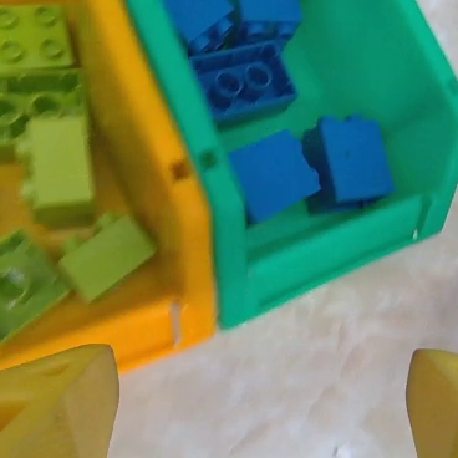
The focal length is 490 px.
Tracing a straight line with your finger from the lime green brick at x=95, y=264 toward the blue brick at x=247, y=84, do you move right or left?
right
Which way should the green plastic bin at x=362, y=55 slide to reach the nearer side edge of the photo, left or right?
right
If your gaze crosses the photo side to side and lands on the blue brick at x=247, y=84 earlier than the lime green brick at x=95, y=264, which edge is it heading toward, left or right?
left
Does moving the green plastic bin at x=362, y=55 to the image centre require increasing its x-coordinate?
no
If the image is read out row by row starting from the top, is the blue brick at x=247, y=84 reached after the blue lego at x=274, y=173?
no
